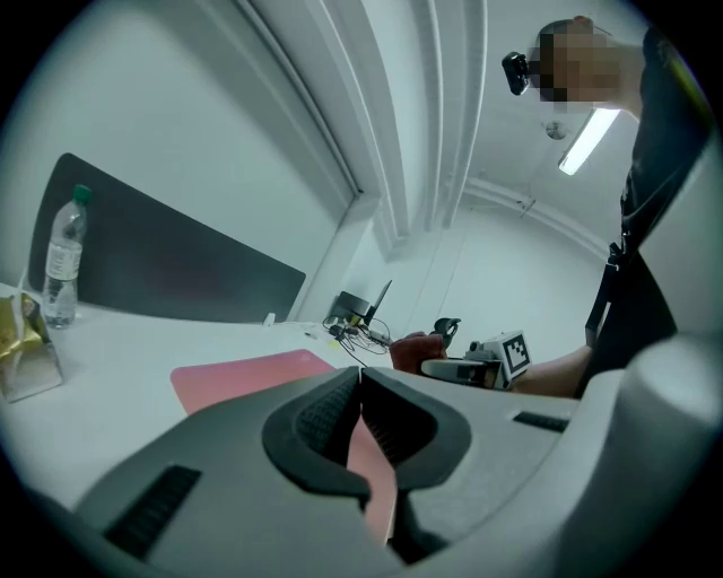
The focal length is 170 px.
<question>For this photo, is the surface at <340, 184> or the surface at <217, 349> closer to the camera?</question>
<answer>The surface at <217, 349></answer>
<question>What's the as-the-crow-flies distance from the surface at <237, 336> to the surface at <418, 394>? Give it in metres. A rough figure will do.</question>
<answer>0.52 m</answer>
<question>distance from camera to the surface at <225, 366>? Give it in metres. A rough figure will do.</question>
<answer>0.28 m</answer>
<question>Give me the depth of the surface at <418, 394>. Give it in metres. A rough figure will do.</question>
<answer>0.07 m</answer>
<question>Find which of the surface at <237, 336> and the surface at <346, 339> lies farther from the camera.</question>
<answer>The surface at <346, 339></answer>
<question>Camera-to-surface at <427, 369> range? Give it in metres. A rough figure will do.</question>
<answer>0.23 m</answer>
